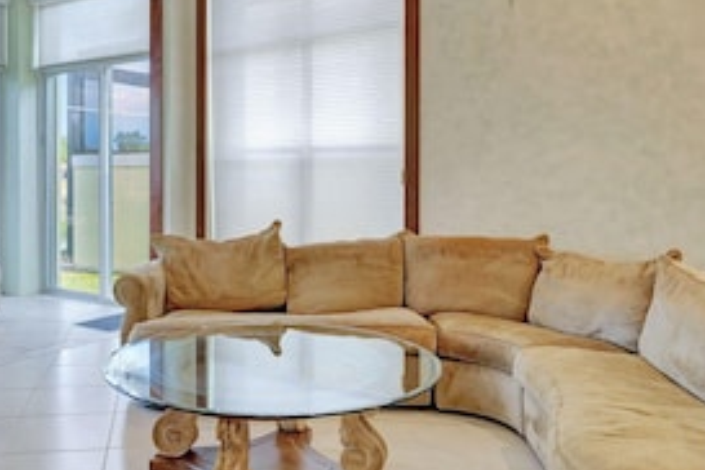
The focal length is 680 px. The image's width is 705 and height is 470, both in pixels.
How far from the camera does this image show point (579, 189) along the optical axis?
3974 millimetres

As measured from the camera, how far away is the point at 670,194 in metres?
3.73

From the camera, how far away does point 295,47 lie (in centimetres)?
482

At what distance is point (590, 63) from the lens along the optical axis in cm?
388

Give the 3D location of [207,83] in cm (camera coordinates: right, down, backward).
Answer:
(-118, -122, -522)

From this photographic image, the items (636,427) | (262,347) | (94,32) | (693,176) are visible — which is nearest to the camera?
(636,427)

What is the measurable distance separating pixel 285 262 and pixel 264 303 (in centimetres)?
29

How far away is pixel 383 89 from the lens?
14.9ft

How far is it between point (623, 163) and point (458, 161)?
932 millimetres

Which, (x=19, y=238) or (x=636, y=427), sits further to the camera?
(x=19, y=238)

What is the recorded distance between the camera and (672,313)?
3.03 m

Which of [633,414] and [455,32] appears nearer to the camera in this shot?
[633,414]

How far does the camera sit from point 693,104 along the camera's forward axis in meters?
3.63

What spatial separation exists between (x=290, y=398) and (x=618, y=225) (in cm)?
236

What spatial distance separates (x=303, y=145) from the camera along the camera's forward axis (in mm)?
4845

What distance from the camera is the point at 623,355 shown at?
3.27 m

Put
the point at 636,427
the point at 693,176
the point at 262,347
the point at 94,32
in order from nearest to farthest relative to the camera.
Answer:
the point at 636,427, the point at 262,347, the point at 693,176, the point at 94,32

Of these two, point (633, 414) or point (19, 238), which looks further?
point (19, 238)

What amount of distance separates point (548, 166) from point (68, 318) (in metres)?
4.07

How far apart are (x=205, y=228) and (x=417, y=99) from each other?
2004 mm

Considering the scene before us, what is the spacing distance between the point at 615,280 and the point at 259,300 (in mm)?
1912

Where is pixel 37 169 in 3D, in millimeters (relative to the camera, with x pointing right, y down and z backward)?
(-3267, -685, -6581)

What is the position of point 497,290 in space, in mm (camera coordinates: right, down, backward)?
(786, 299, -3976)
